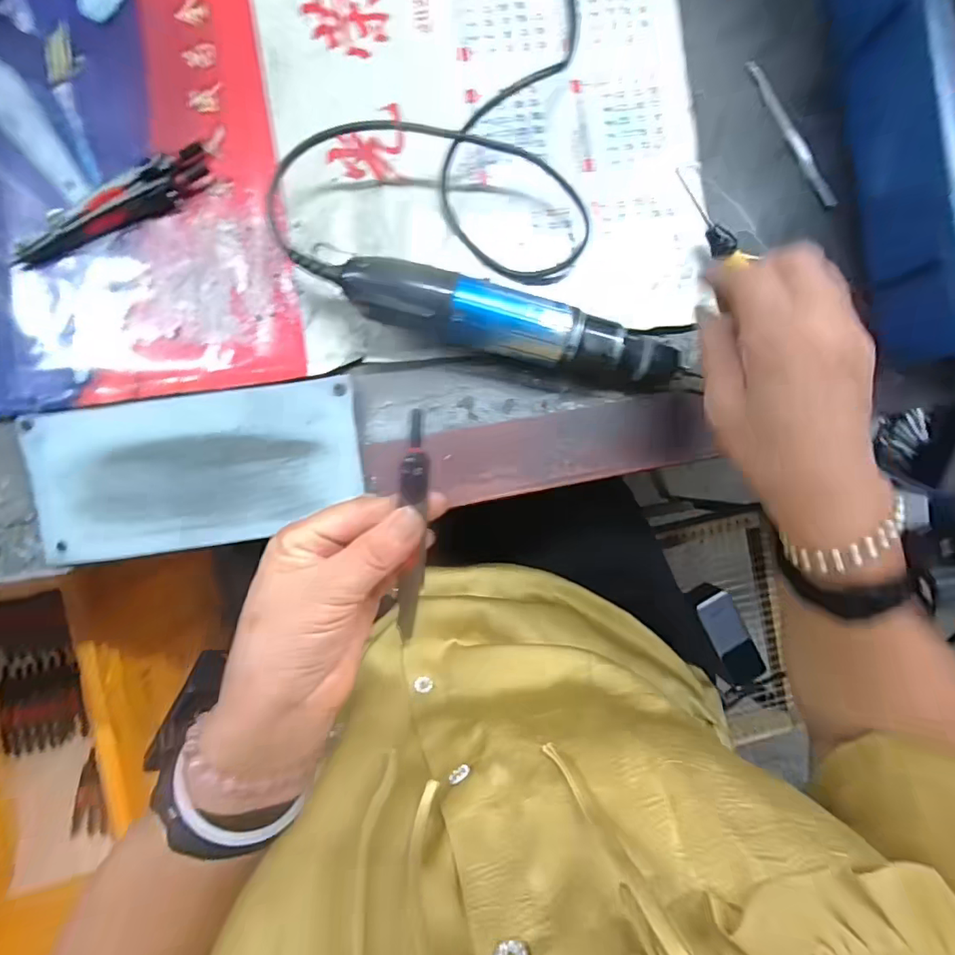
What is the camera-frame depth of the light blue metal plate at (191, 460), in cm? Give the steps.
Edge pixels: (32, 494), (359, 449)
Real size parallel to the image plane: about 20.5 cm
Apparent size = sqrt((359 - 32)^2 + (494 - 449)^2) = 330 px
Focal length: about 490 px
Depth = focal length * real size / apparent size = 490 * 20.5 / 330 = 30.4 cm
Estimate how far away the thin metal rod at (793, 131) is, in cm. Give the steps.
Edge pixels: (750, 60), (833, 210)
Real size parallel to the image plane: about 11.7 cm
Apparent size = sqrt((833 - 750)^2 + (210 - 60)^2) = 171 px
Depth = focal length * real size / apparent size = 490 * 11.7 / 171 = 33.5 cm
